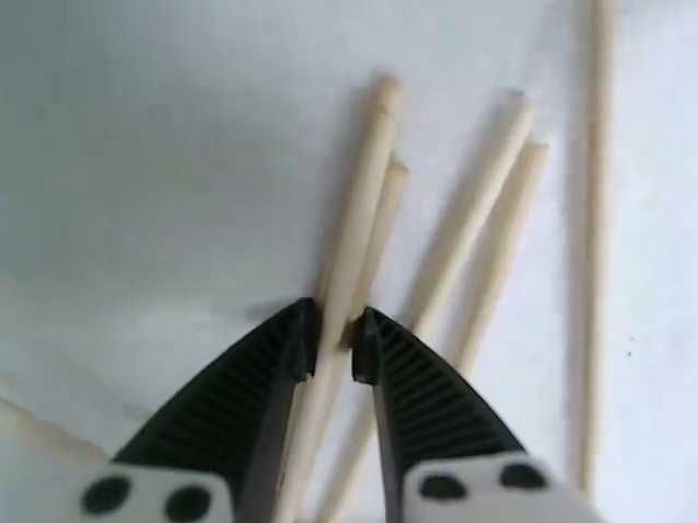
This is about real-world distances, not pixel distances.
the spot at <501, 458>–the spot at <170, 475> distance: 0.052 m
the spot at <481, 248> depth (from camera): 0.111 m
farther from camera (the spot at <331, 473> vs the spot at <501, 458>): The spot at <331, 473>
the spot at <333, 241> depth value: 0.108 m
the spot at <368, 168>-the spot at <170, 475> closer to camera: The spot at <170, 475>
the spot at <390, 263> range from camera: 0.112 m
